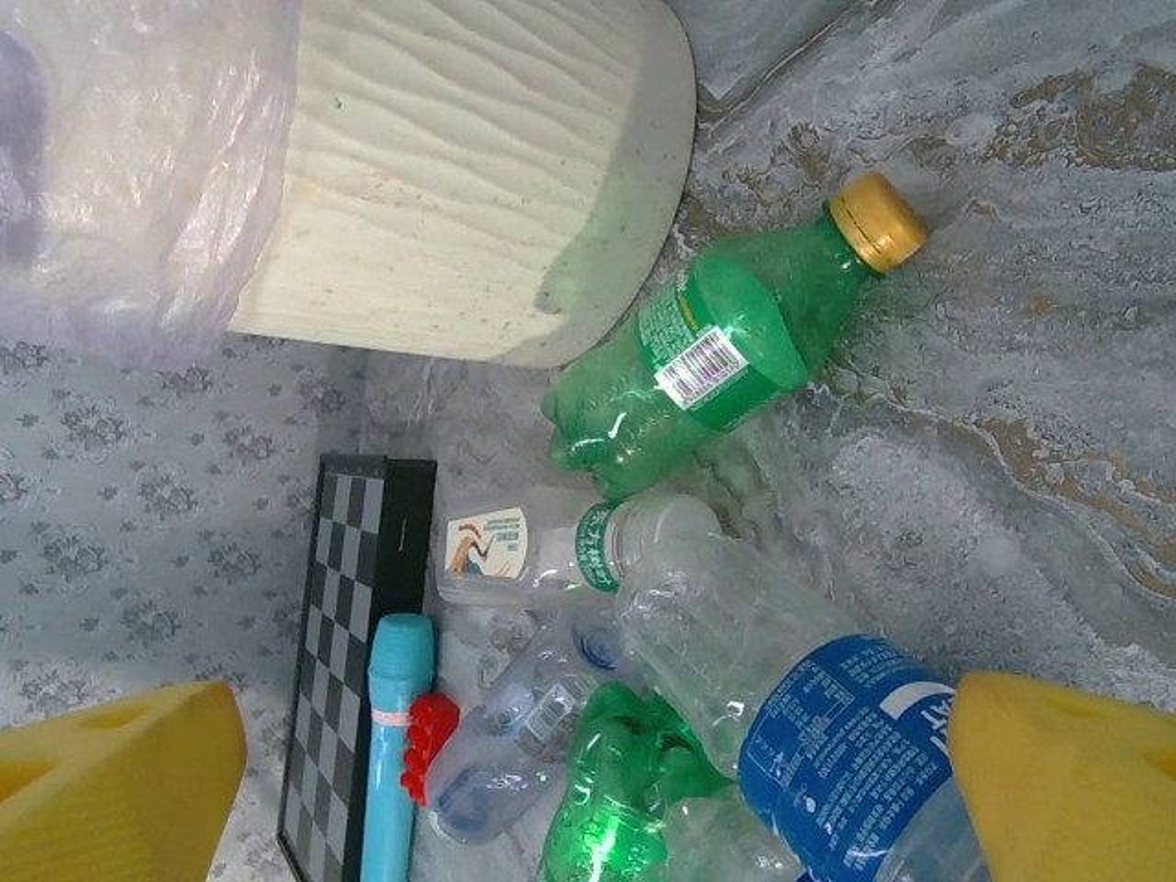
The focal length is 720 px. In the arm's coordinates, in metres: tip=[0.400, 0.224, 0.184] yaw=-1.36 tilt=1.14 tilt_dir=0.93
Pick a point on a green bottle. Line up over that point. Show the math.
Green bottle: pixel (748, 320)
Spot straight below the gripper: (1120, 683)
Error right in the image: about -0.063 m
Error up in the image: about 0.116 m
Image right, in the arm's axes = (cos(yaw), sin(yaw)) = (cos(-1.36), sin(-1.36)) = (0.209, -0.978)
Image up, in the arm's axes = (-sin(yaw), cos(yaw)) = (0.978, 0.209)
Move = error right * image right + error up * image up = -0.063 * (0.209, -0.978) + 0.116 * (0.978, 0.209) = (0.100, 0.086) m
Target = tip + move = (0.400, 0.224) + (0.100, 0.086) = (0.500, 0.310) m
Length of the move = sqrt(0.100^2 + 0.086^2) = 0.132 m
Lined up before the move (within 0.02 m)? 0.132 >= 0.02, so no
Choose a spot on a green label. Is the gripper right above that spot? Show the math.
Green label: pixel (704, 375)
Spot straight below the gripper: (1120, 683)
Error right in the image: about -0.084 m
Error up in the image: about 0.103 m
Image right, in the arm's axes = (cos(yaw), sin(yaw)) = (cos(-1.36), sin(-1.36)) = (0.209, -0.978)
Image up, in the arm's axes = (-sin(yaw), cos(yaw)) = (0.978, 0.209)
Move = error right * image right + error up * image up = -0.084 * (0.209, -0.978) + 0.103 * (0.978, 0.209) = (0.083, 0.104) m
Target = tip + move = (0.400, 0.224) + (0.083, 0.104) = (0.483, 0.328) m
Length of the move = sqrt(0.083^2 + 0.104^2) = 0.133 m
Lined up (within 0.02 m)? 0.133 >= 0.02, so no
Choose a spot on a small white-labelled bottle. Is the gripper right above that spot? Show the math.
Small white-labelled bottle: pixel (541, 546)
Spot straight below the gripper: (1120, 683)
Error right in the image: about -0.188 m
Error up in the image: about 0.060 m
Image right, in the arm's axes = (cos(yaw), sin(yaw)) = (cos(-1.36), sin(-1.36)) = (0.209, -0.978)
Image up, in the arm's axes = (-sin(yaw), cos(yaw)) = (0.978, 0.209)
Move = error right * image right + error up * image up = -0.188 * (0.209, -0.978) + 0.060 * (0.978, 0.209) = (0.019, 0.196) m
Target = tip + move = (0.400, 0.224) + (0.019, 0.196) = (0.419, 0.420) m
Length of the move = sqrt(0.019^2 + 0.196^2) = 0.197 m
Lined up (within 0.02 m)? 0.197 >= 0.02, so no
